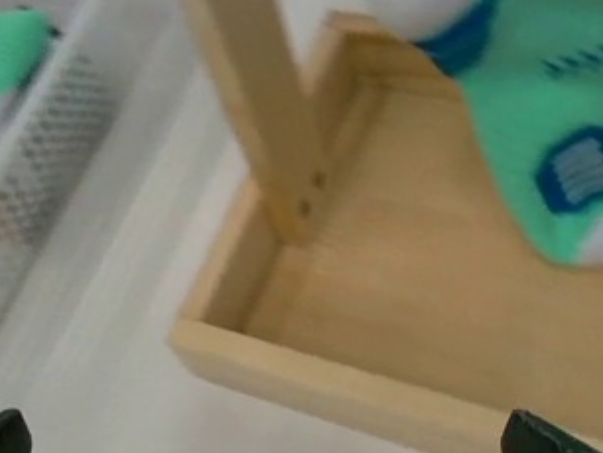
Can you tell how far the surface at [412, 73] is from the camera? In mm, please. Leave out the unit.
495
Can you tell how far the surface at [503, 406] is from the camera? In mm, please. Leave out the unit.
384
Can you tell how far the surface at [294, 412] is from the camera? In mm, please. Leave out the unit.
410
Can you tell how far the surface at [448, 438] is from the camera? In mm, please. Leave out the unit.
352
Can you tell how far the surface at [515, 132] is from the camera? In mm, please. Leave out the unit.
384
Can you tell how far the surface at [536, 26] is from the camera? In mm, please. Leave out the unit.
346
